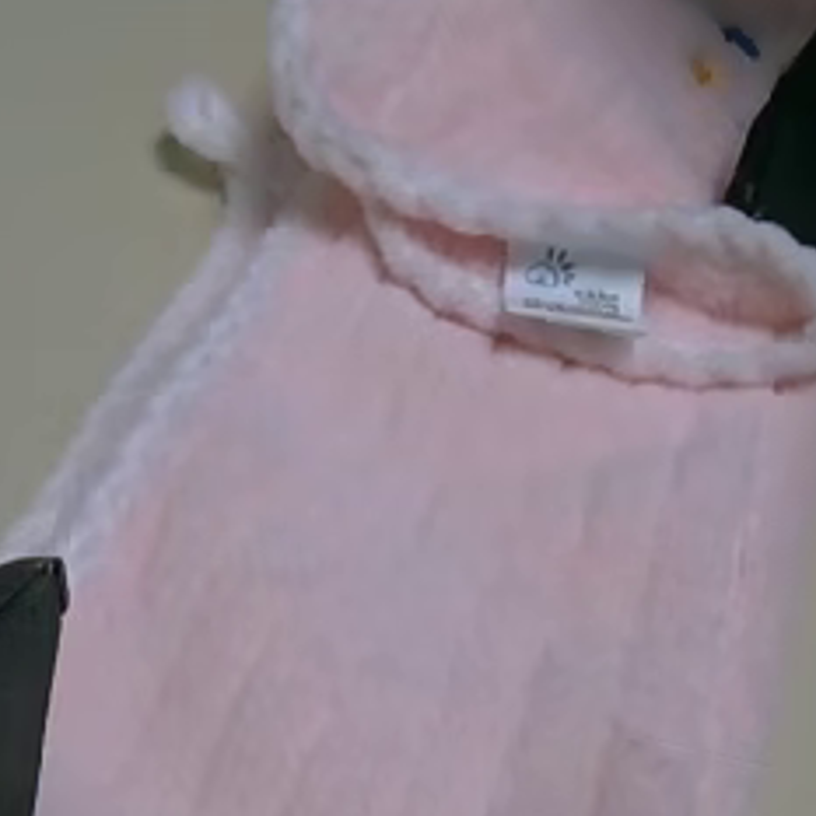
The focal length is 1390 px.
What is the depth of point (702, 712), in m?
0.215
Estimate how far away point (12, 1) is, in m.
0.381
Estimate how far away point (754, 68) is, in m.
0.294
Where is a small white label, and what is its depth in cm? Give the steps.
Location: (576, 285)
Edge pixels: (507, 273), (642, 297)
Apparent size = √((642 − 507)² + (297 − 273)²) = 137 px
True size ≈ 2.5 cm
Distance = focal length × true size ÷ apparent size = 1390 × 2.5 ÷ 137 = 25.4 cm
